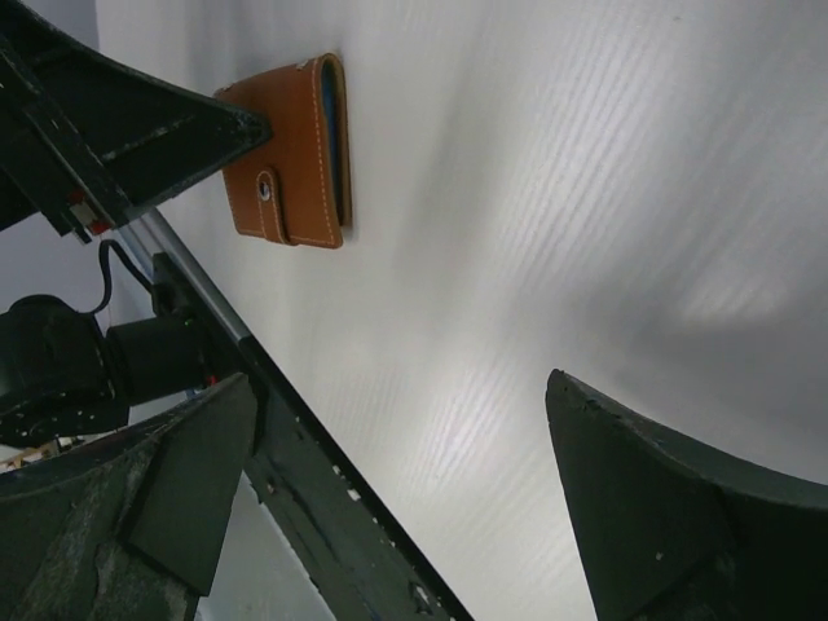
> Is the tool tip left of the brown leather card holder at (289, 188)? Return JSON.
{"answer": false}
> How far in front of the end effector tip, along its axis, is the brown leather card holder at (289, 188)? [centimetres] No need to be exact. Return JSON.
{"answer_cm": 12}
